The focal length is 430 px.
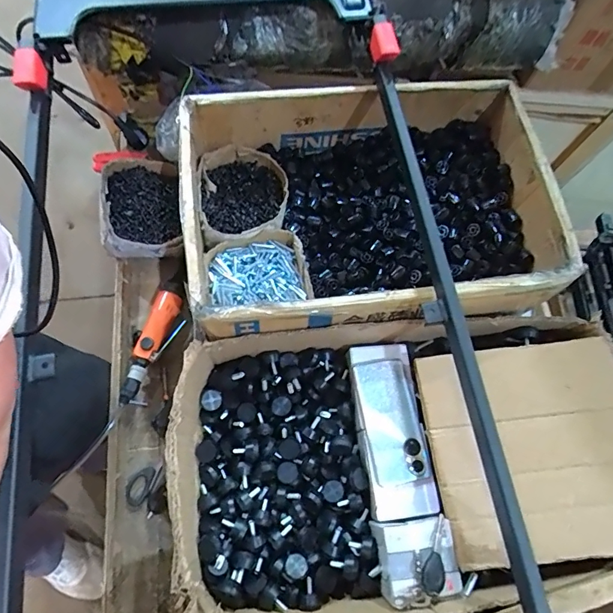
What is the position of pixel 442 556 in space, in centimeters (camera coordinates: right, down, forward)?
(15.6, 28.7, 49.6)

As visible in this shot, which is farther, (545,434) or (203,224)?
(203,224)

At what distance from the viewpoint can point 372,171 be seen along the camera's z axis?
2.431 feet

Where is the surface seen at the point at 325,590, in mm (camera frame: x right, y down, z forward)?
(24, 346, 527)

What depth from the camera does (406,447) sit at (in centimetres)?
57.3

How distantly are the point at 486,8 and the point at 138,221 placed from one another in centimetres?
75.6

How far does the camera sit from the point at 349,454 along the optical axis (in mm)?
593

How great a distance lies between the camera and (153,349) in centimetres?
67.3

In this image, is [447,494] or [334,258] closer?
[447,494]

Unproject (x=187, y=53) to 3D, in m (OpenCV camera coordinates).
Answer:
(-0.193, -0.410, 0.701)

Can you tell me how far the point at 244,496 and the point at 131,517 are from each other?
194mm

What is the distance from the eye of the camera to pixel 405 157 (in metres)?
0.577

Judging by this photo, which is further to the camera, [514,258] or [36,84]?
[514,258]

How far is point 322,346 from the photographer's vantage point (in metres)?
0.622

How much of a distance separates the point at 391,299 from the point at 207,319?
226 mm

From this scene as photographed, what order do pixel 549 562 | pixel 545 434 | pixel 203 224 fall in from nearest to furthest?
pixel 549 562 → pixel 545 434 → pixel 203 224

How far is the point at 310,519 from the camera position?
1.862 feet

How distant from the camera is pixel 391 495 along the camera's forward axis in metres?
0.560

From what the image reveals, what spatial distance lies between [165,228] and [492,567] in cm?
66.0

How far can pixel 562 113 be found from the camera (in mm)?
983

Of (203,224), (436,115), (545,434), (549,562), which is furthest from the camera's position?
(436,115)

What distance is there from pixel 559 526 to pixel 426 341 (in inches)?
10.73

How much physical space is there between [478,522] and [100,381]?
1.812 ft
